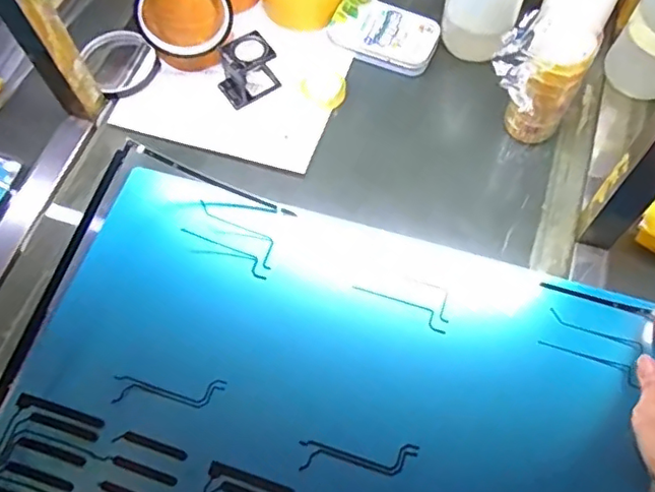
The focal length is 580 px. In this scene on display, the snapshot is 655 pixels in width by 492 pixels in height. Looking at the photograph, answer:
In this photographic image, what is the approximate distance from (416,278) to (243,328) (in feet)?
0.513

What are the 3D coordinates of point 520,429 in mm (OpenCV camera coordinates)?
(149, 142, 449)

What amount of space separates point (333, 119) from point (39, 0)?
27.7 centimetres

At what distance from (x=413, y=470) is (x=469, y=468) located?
0.042 meters

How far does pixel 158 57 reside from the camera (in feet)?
2.074

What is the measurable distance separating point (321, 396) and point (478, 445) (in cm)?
12.7

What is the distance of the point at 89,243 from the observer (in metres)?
0.547

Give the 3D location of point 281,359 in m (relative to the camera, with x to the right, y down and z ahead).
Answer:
(-0.038, 0.094, 0.486)

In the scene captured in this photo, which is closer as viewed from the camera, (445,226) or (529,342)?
(529,342)

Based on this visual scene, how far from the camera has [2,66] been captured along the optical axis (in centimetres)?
66.2

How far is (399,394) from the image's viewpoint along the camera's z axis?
468mm

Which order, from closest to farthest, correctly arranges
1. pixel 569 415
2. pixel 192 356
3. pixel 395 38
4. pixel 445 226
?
pixel 569 415
pixel 192 356
pixel 445 226
pixel 395 38

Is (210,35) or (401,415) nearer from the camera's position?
(401,415)

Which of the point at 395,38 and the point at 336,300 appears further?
the point at 395,38

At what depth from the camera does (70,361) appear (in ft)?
1.615

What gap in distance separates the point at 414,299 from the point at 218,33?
13.07 inches

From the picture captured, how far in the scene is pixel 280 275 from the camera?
519 mm

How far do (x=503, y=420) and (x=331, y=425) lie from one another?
0.440 feet

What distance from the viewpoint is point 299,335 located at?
494 millimetres

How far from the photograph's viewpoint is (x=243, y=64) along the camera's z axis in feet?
1.861

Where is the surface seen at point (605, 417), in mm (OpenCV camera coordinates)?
(212, 130, 442)

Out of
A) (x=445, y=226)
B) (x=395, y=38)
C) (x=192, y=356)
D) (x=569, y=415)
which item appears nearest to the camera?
(x=569, y=415)

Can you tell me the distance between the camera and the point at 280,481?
0.442m
